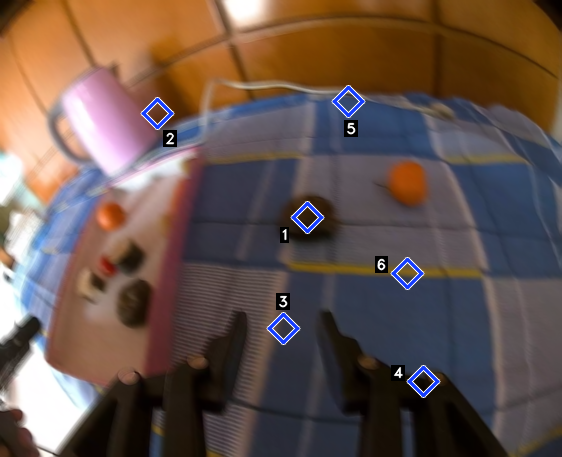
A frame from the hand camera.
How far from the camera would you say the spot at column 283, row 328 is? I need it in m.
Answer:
I'd say 0.151 m.
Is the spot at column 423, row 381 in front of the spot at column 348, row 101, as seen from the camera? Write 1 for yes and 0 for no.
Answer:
1
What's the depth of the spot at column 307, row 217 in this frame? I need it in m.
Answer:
It's 0.184 m away.
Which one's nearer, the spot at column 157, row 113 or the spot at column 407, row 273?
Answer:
Should be the spot at column 407, row 273.
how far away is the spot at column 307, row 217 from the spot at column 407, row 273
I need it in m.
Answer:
~0.090 m
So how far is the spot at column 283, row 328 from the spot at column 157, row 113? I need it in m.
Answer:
About 0.595 m, straight-line.
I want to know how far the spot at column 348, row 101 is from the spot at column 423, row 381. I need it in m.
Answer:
They're about 0.363 m apart.
